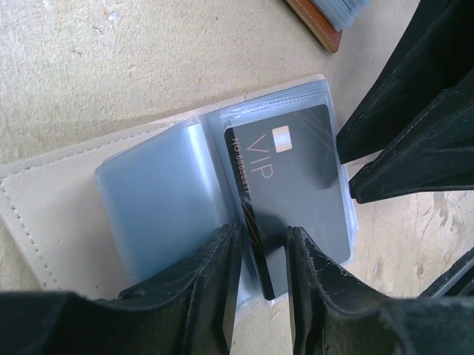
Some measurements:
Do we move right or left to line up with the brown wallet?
Right.

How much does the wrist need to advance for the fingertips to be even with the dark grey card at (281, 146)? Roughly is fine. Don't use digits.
Three centimetres.

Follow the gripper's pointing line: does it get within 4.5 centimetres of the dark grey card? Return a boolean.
True

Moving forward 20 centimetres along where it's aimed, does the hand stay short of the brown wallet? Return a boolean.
False

